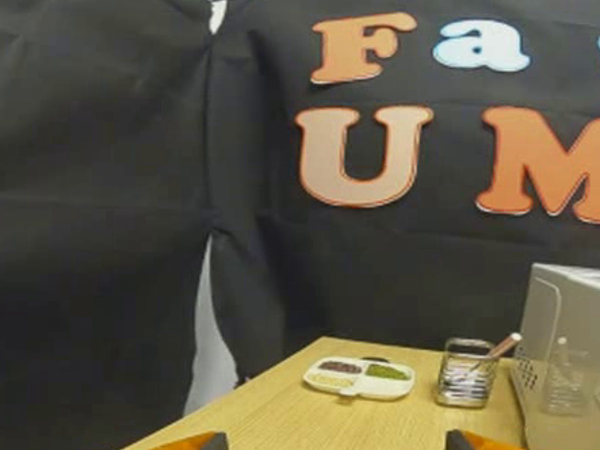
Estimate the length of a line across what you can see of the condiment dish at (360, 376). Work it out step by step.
True span ≈ 18.0 cm
Opposite edges: (304, 374), (414, 382)
Span in the image = √((414 - 304)² + (382 - 374)²) = 110 px
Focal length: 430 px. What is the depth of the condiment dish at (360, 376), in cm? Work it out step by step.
Distance = focal length × true span / span in the image = 430 × 18.0 / 110 = 70.4 cm
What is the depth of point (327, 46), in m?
1.07
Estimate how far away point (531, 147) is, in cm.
88.8
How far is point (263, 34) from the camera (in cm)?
113.7
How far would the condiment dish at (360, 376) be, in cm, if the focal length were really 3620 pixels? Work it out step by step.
Distance = focal length × true span / span in the image = 3620 × 18.0 / 110 = 592.4 cm
